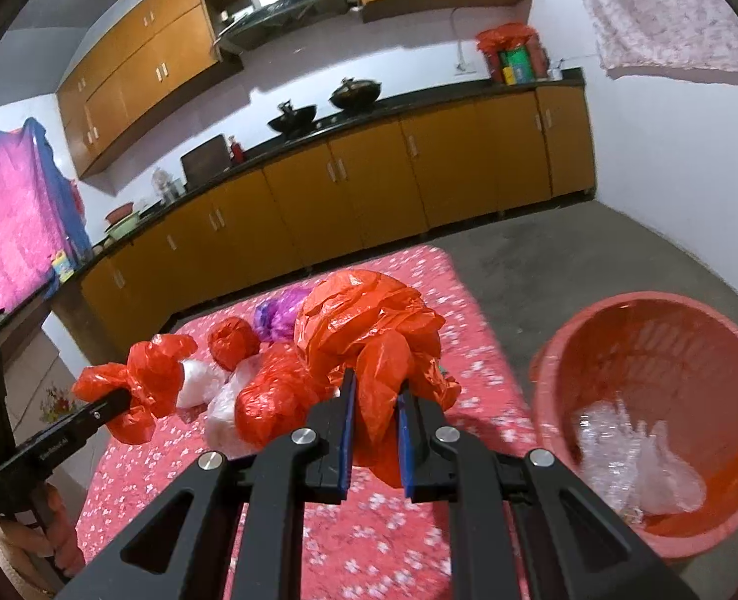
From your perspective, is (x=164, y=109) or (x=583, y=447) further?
(x=164, y=109)

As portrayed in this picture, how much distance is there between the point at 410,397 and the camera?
9.5cm

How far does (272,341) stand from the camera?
356 mm

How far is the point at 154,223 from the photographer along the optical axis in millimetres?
1580

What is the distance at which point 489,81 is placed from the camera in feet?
5.135

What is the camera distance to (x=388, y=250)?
5.695ft

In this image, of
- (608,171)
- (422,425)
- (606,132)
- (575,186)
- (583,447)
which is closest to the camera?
(422,425)

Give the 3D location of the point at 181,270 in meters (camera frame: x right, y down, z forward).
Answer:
(-1.253, -0.194, 1.763)

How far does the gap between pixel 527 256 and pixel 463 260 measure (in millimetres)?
314

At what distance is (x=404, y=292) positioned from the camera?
0.137m

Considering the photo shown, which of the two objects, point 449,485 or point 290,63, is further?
point 290,63

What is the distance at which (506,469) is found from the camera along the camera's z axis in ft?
0.211

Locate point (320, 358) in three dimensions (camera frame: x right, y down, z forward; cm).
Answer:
(-2.1, 2.5, 12.8)

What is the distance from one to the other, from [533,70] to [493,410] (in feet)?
6.904

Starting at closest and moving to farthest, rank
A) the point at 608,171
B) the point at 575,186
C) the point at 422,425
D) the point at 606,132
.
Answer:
the point at 422,425 < the point at 606,132 < the point at 608,171 < the point at 575,186

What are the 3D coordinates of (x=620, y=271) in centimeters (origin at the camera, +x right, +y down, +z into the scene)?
(103.7, -11.9, 94.7)

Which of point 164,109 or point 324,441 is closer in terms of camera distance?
point 324,441

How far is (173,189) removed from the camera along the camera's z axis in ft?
5.943

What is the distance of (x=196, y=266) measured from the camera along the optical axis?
1747 millimetres

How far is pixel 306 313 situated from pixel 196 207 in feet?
5.915

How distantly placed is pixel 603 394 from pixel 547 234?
1.332 metres

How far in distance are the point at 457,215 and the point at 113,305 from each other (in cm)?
212.4

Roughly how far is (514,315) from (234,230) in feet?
4.972
